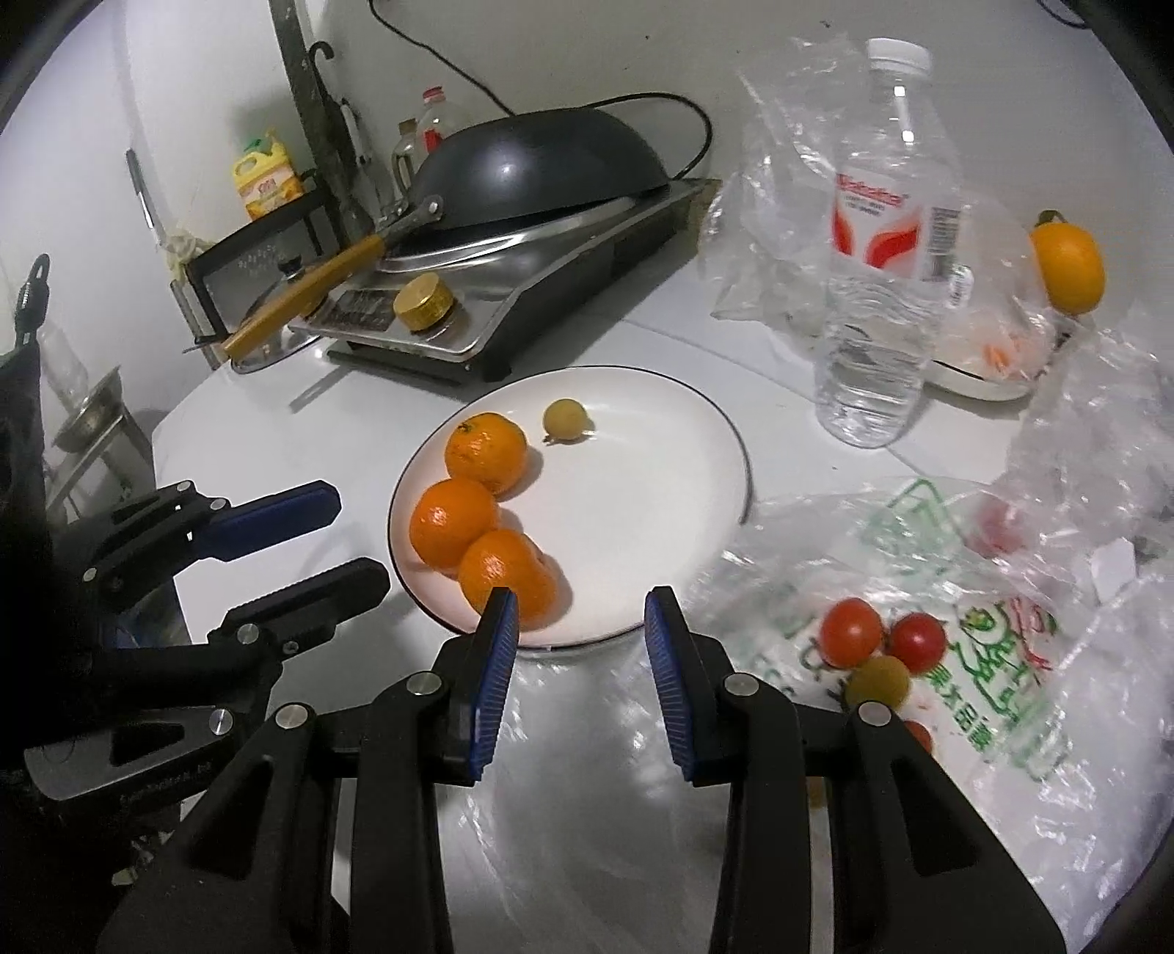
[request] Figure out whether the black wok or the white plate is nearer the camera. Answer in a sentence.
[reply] Between the white plate and the black wok, the lens is nearest to the white plate.
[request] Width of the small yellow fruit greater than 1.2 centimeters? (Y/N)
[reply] Y
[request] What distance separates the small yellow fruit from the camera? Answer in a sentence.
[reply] From the lens, the small yellow fruit is about 24.9 centimeters away.
